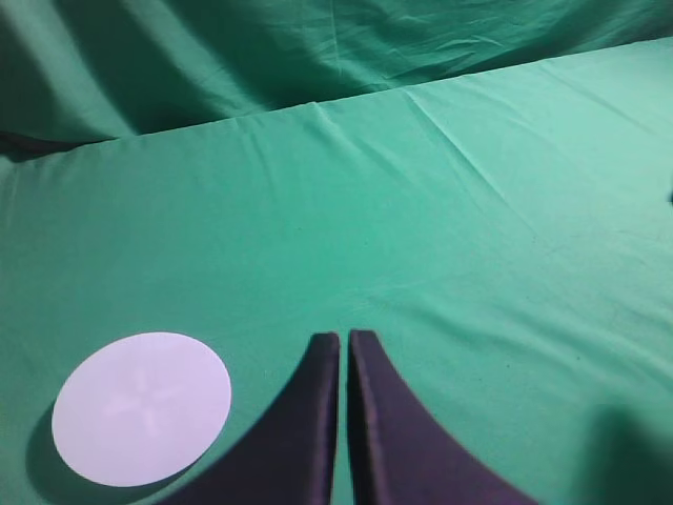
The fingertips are 23 centimeters off the table.
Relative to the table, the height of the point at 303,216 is 0 centimeters.
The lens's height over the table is 33 centimeters.
